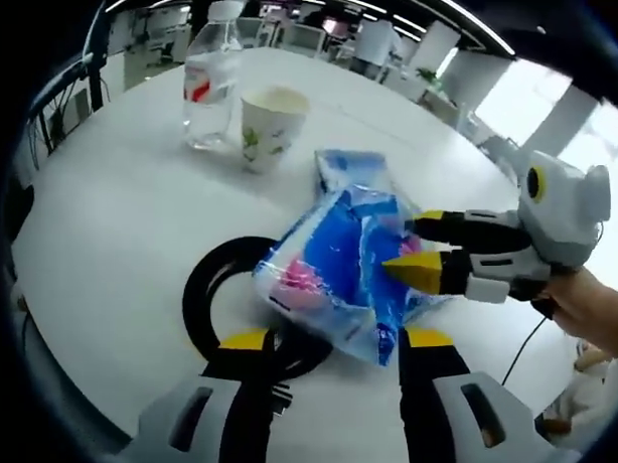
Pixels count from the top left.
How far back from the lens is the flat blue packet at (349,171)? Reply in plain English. It's roughly 247 millimeters from the lens.
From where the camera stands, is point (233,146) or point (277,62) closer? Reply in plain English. Point (233,146) sits closer.
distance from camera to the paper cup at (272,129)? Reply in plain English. The paper cup at (272,129) sits about 175 millimeters away.
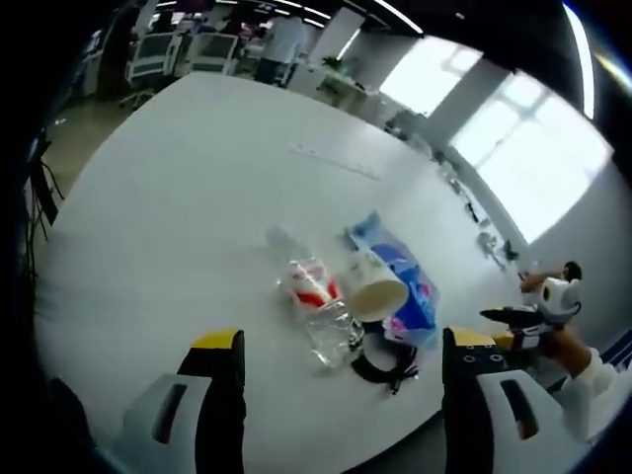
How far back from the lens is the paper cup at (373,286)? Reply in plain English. It's roughly 219 millimeters from the lens.
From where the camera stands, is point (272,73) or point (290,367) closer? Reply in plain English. Point (290,367) sits closer.
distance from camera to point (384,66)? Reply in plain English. Point (384,66) sits about 3232 millimeters away.
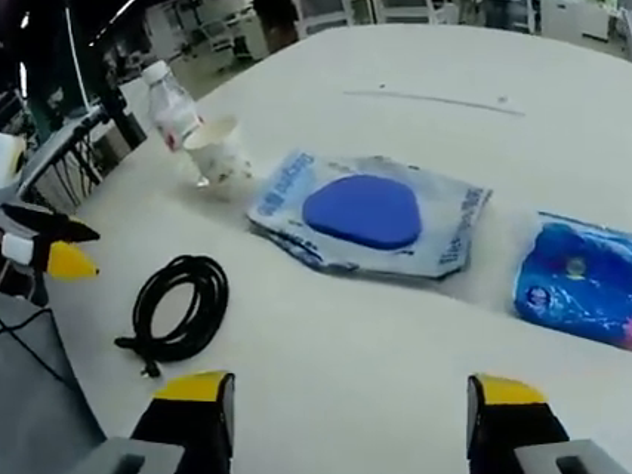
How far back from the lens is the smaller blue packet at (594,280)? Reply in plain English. It's roughly 159 millimeters from the lens.
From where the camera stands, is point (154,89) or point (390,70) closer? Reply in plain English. Point (154,89) sits closer.
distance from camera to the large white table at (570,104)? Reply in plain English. The large white table at (570,104) sits about 328 millimeters away.
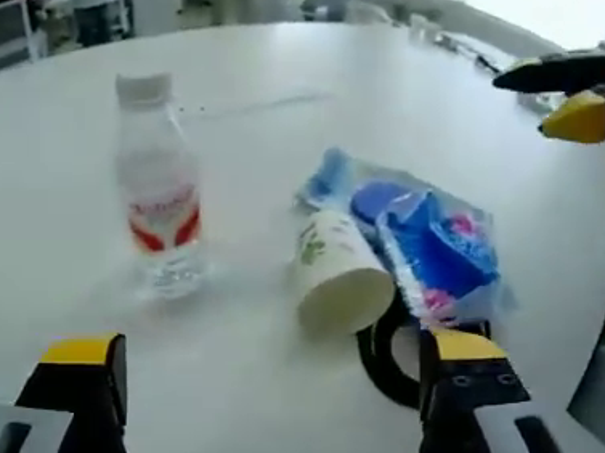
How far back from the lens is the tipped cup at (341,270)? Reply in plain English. It's roughly 215 millimeters from the lens.
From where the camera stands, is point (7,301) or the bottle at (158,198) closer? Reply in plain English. The bottle at (158,198) sits closer.
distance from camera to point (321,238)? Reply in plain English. Point (321,238) sits about 249 millimeters away.
